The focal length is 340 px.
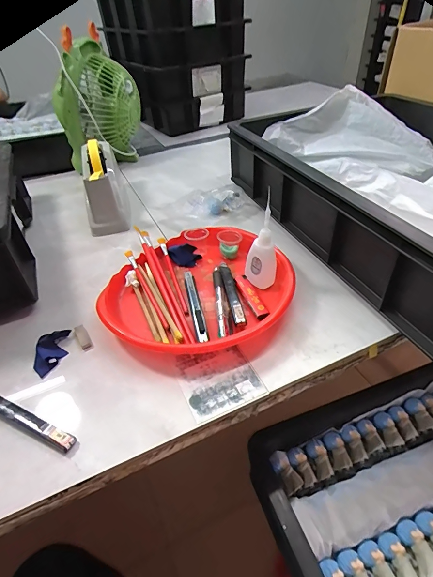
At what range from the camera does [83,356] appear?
15.89 inches

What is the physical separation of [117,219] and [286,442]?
0.458 m

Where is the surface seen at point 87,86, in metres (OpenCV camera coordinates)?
(-0.290, -0.453, 0.762)

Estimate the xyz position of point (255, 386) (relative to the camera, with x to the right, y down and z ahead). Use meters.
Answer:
(0.041, 0.103, 0.357)

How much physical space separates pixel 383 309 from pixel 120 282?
0.344 m

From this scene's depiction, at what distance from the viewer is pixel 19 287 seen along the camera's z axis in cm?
44.4

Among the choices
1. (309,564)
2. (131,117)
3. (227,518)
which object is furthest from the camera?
(227,518)

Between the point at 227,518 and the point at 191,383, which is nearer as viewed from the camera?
the point at 191,383

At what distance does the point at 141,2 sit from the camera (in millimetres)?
825

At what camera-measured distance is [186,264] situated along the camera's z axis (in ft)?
1.667

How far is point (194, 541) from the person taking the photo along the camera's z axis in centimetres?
88.1

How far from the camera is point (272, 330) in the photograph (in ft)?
1.351

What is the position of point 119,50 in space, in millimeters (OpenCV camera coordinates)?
(-300, -735, 1048)

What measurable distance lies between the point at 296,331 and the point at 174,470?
0.707 meters

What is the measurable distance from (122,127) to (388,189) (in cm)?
61.0

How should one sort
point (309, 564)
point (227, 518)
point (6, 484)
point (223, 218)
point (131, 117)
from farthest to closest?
point (227, 518), point (131, 117), point (223, 218), point (309, 564), point (6, 484)

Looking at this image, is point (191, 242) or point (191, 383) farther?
point (191, 242)

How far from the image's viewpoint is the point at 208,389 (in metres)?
0.358

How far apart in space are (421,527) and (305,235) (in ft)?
1.335

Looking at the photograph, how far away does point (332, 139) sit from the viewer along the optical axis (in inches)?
27.56

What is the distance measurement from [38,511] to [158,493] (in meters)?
0.699

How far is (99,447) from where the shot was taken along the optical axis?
0.319m
